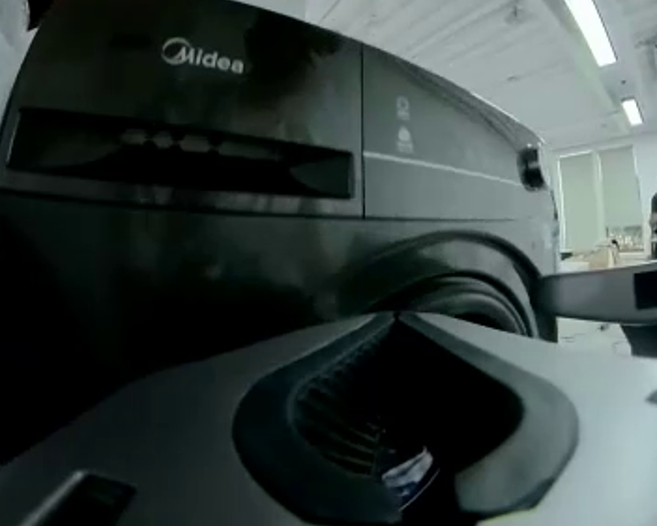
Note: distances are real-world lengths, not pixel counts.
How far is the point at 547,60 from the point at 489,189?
11.099 feet

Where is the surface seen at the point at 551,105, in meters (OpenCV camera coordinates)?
(3.167, -2.113, 2.812)

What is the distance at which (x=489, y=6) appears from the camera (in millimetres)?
1425

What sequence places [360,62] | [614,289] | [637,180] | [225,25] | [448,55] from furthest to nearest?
[637,180] → [448,55] → [360,62] → [225,25] → [614,289]

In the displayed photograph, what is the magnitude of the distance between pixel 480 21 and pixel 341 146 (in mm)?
2790

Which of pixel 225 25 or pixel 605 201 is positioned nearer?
pixel 225 25

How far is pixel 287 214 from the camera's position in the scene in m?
0.15

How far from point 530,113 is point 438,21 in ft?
8.46

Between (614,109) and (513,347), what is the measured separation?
16.364 ft

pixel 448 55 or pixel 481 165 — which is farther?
pixel 448 55

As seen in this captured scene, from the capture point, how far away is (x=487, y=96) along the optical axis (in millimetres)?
2973

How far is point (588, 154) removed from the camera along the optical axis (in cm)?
365.1

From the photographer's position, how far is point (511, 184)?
256 mm

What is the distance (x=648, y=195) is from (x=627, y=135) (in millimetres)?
1250

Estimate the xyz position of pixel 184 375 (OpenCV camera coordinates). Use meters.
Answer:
(-0.043, 0.034, 0.084)

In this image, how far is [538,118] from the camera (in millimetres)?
3303

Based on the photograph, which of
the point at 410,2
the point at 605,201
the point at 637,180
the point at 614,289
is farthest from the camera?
the point at 605,201

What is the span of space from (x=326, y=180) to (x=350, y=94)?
62mm

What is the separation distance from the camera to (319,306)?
0.544 ft

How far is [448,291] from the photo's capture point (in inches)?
9.03

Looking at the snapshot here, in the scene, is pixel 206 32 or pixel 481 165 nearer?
pixel 206 32

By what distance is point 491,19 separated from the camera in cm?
157.3

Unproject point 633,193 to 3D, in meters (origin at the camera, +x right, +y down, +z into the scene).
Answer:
(5.247, -0.831, 3.117)
